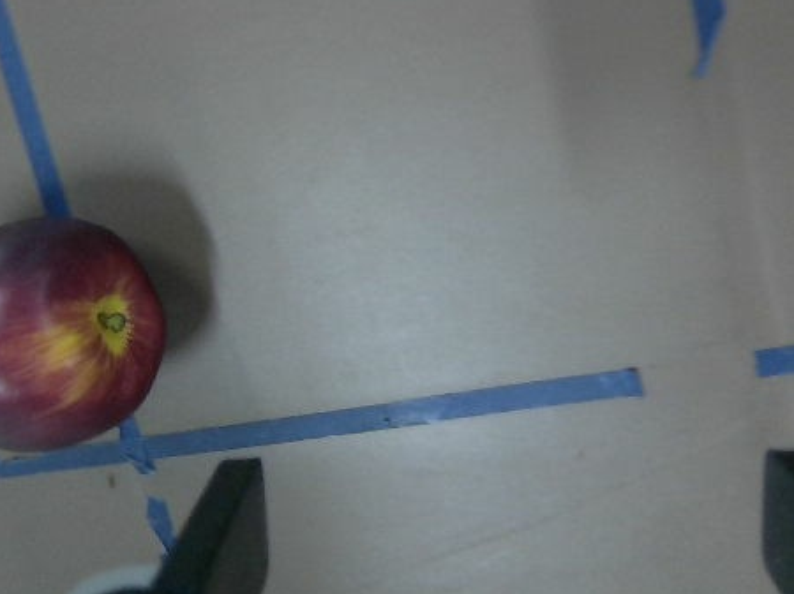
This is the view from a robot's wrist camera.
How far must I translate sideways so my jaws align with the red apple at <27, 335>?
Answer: 0.138 metres to the left
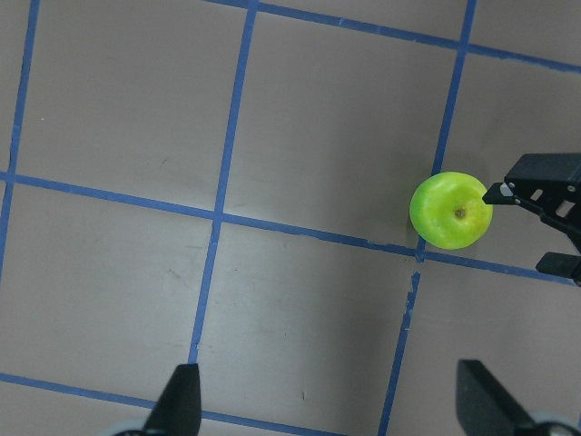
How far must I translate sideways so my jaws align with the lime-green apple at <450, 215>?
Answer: 0.143 metres to the right
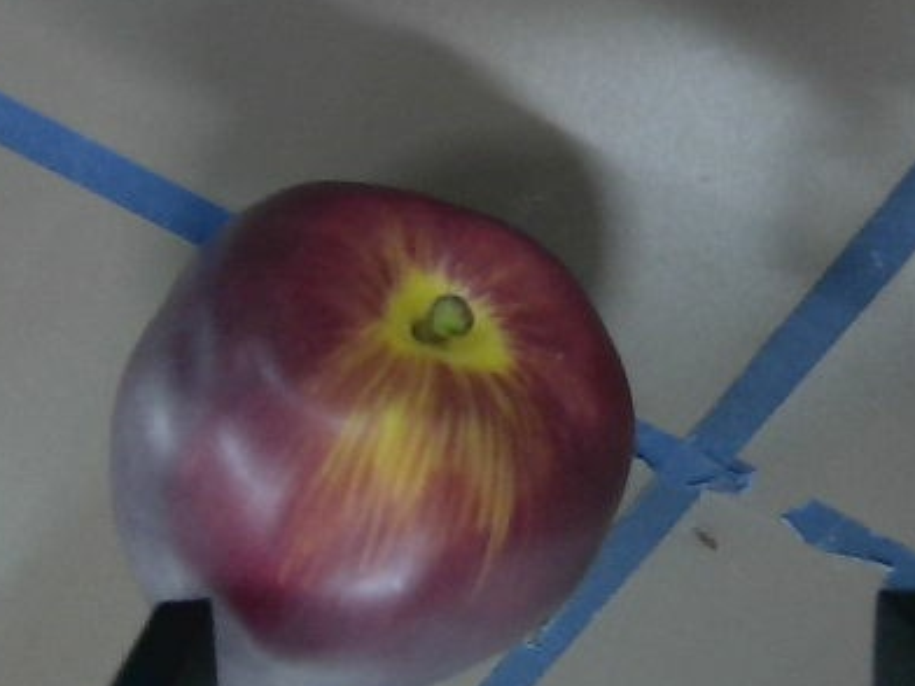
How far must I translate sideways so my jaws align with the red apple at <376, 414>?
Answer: 0.021 metres to the left
